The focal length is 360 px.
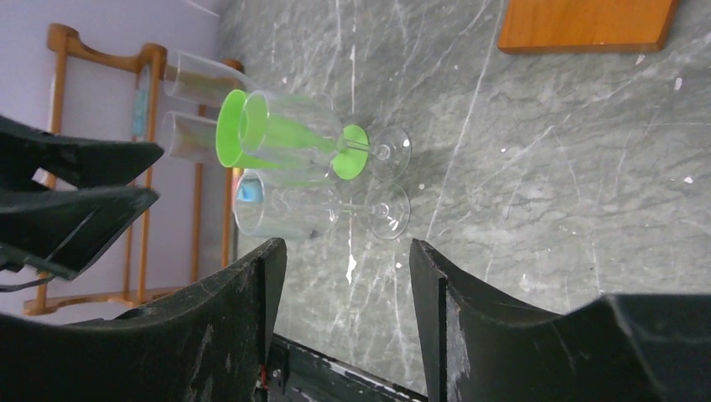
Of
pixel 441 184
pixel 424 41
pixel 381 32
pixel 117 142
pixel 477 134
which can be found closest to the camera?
pixel 117 142

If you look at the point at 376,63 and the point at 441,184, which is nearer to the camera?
the point at 441,184

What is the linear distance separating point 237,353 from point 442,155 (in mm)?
330

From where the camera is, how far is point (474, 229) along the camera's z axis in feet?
1.160

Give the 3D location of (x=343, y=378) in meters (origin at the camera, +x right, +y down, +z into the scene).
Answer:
(-0.025, 0.236, 0.475)

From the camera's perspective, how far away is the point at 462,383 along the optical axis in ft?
0.235

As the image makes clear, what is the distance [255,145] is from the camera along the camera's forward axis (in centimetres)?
33.2

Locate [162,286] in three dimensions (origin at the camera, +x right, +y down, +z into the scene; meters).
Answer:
(-0.440, 0.193, 0.795)

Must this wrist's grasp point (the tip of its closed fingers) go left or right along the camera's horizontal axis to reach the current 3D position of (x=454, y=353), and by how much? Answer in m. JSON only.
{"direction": "right", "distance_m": 0.025}

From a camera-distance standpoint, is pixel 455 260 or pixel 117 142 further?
pixel 455 260

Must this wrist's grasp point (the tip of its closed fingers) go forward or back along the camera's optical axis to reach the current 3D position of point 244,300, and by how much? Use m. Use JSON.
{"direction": "back", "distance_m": 0.055}

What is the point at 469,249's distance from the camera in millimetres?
356

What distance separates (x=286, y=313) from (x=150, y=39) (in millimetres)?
688

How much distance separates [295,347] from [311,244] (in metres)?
0.162

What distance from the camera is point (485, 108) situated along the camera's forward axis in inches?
13.96

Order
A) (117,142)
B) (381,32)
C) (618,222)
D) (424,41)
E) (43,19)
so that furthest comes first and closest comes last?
(43,19), (381,32), (424,41), (117,142), (618,222)

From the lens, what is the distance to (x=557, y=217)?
0.984 feet

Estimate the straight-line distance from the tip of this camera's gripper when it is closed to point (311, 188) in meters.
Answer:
0.193

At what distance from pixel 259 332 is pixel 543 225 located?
0.272 metres

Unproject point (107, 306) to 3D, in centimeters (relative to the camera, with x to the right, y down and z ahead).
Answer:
(-52.1, 22.1, 73.8)

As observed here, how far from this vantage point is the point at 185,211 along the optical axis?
2.744ft

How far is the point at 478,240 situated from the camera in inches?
13.77

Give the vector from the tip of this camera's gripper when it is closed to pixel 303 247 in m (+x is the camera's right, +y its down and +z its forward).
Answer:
(-0.084, 0.055, 0.411)

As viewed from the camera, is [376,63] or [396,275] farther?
[376,63]

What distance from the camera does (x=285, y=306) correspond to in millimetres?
585

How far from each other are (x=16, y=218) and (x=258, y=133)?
0.588 feet

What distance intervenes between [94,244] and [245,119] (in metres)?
0.158
